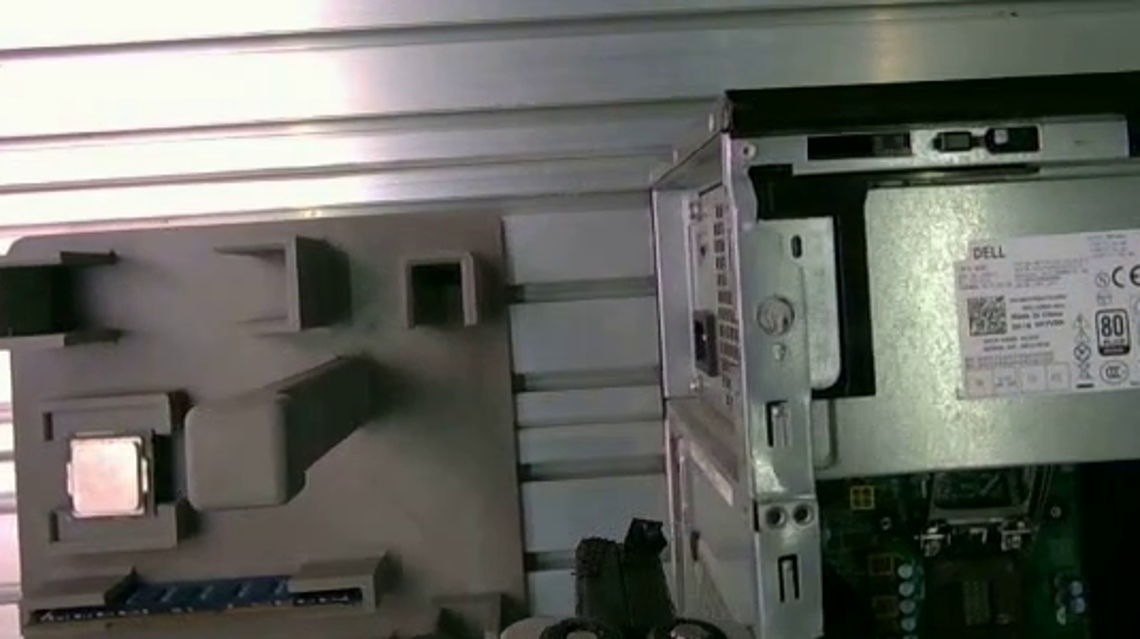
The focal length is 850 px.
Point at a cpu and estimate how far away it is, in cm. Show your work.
Pixel: (107, 476)
Endpoints: (66, 478), (147, 474)
Size in pixels = √((147 − 66)² + (478 − 474)²) = 81 px
Physical size ≈ 3.4 cm
Distance from the camera = focal length × physical size / size in pixels = 850 × 3.4 / 81 = 35.7 cm
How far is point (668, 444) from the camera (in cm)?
36.9
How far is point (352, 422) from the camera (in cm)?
34.6
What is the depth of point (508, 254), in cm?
38.1
